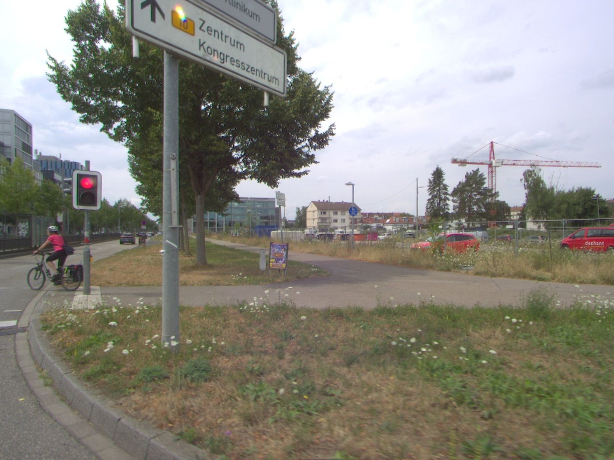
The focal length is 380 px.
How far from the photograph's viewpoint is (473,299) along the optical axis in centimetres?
892

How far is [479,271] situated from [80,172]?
12.7m

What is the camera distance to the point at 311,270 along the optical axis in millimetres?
15269

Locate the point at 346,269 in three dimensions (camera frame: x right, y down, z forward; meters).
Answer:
(1.72, 1.65, 16.27)

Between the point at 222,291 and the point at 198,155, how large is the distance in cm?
825

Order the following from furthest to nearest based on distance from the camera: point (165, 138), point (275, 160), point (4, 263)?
1. point (4, 263)
2. point (275, 160)
3. point (165, 138)

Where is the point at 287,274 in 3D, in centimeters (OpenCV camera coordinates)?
(-72, 160, 1402)

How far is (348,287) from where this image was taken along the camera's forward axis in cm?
1115

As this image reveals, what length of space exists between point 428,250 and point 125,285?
44.0ft

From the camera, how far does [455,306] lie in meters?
7.11

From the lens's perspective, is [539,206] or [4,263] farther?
[539,206]

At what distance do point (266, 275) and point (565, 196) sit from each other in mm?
64052

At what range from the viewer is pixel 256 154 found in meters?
14.1

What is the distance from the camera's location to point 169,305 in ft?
25.2

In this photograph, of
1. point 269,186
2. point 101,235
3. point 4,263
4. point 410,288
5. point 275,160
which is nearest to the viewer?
point 410,288

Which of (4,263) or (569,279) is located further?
(4,263)

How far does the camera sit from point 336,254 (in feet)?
79.7

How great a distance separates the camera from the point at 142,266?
17480 mm

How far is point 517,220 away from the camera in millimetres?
13919

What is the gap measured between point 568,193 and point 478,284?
205 feet

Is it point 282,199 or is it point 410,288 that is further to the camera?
point 282,199

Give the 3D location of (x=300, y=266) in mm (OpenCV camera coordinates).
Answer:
(-307, 1615, 17435)

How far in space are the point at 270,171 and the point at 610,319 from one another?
10895mm
